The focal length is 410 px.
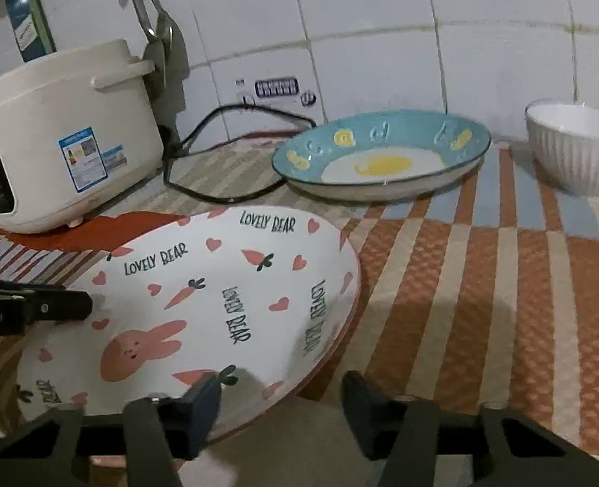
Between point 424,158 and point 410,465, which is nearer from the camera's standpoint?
point 410,465

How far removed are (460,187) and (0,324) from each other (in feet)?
1.077

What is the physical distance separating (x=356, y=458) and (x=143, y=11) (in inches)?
23.72

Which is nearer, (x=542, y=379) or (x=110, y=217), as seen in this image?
(x=542, y=379)

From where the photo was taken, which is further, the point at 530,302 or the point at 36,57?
the point at 36,57

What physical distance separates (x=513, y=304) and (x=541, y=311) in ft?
0.052

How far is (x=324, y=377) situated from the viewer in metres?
0.179

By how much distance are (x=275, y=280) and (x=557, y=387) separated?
165 mm

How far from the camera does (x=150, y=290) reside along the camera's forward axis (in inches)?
10.47

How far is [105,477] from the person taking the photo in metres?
0.141

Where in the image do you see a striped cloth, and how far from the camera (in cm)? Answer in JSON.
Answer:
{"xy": [494, 304], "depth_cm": 19.5}

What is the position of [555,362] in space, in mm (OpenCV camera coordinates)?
(118, 51, 154)

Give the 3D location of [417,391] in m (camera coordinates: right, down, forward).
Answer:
(0.052, 0.063, 0.163)

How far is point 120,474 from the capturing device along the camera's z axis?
14.1 centimetres

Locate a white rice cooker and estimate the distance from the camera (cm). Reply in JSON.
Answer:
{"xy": [61, 140], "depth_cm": 38.7}

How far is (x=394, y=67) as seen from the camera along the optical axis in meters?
0.425

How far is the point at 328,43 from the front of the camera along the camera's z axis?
0.440 m

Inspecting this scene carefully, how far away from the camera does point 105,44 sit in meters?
0.422

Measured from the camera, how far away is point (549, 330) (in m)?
0.171
